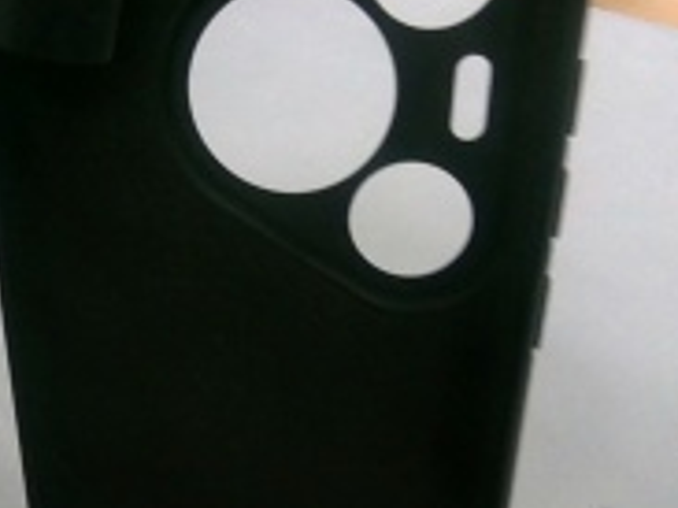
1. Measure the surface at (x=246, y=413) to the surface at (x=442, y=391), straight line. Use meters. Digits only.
0.028
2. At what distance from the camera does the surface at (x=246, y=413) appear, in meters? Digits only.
0.117
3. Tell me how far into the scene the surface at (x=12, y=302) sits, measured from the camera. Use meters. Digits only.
0.115
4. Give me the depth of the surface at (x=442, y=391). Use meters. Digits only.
0.115
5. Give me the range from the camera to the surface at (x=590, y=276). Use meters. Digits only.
0.282
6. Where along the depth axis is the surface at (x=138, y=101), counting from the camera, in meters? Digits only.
0.105
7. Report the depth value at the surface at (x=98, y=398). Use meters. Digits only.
0.118
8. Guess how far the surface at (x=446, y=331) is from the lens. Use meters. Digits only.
0.112
